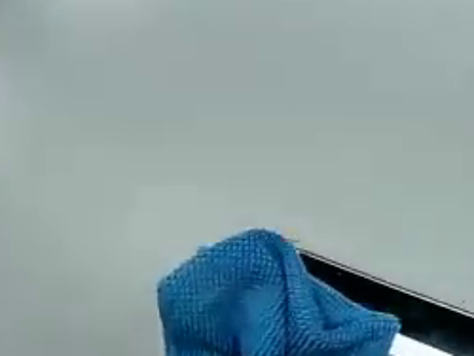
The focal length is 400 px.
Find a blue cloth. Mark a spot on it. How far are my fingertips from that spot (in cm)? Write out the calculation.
Where the fingertips would meet: at (275, 349), depth ~ 12.8 cm
Blue cloth: at (243, 303), depth ~ 11.1 cm
Forward = object depth - fingertip depth = 11.1 - 12.8 = -1.7 cm
Right of the fingertips ~ -1.1 cm
Down from the fingertips ~ -2.2 cm
Total distance = sqrt(forward**2 + right**2 + down**2) = sqrt((-1.7)**2 + (-1.1)**2 + (-2.2)**2) = 3.0 cm
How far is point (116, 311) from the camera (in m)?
0.156
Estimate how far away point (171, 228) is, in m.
0.169
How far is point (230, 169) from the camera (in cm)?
17.7
